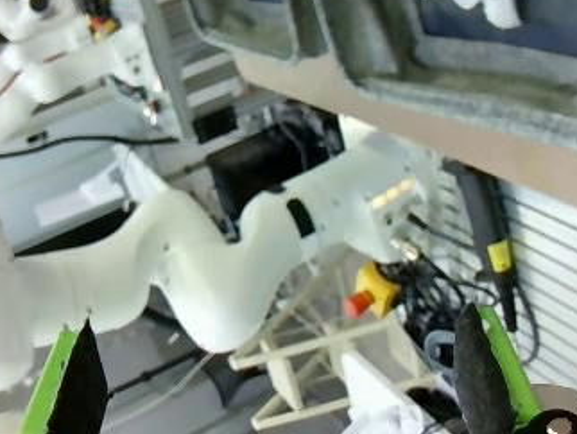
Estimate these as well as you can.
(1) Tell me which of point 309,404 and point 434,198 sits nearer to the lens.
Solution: Point 434,198
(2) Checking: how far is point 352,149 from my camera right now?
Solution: 987 mm
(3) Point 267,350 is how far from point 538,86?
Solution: 2161 mm
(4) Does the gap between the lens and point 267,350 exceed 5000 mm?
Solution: No
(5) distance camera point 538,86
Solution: 446 mm
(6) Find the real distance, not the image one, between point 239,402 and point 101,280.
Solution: 3459 mm
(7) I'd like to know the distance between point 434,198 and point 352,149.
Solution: 152 mm
